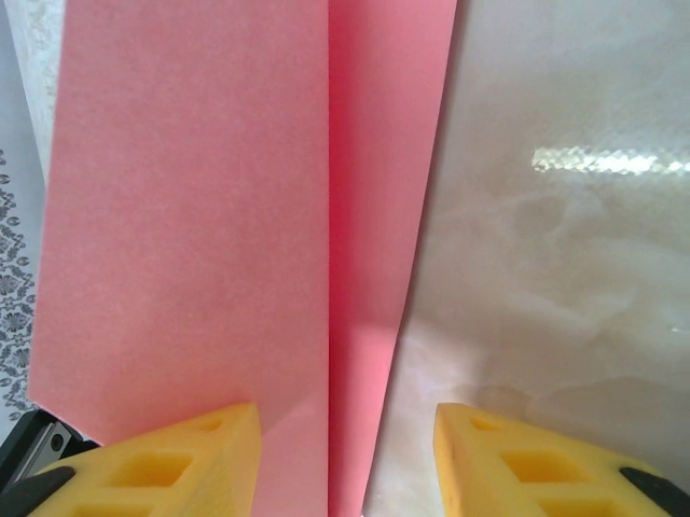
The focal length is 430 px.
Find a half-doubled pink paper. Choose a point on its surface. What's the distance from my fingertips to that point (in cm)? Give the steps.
Where the fingertips would meet: pixel (348, 423), depth ≈ 9.3 cm
Half-doubled pink paper: pixel (183, 291), depth ≈ 8.7 cm
Forward = object depth − fingertip depth = 8.7 − 9.3 = -0.6 cm
Right of the fingertips ≈ -3.4 cm
Down from the fingertips ≈ -3.0 cm
Total distance = √(forward² + right² + down²) = √((-0.6)² + (-3.4)² + (-3.0)²) = 4.6 cm
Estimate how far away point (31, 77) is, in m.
0.456
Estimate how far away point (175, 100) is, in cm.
8.2
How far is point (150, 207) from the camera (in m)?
0.082
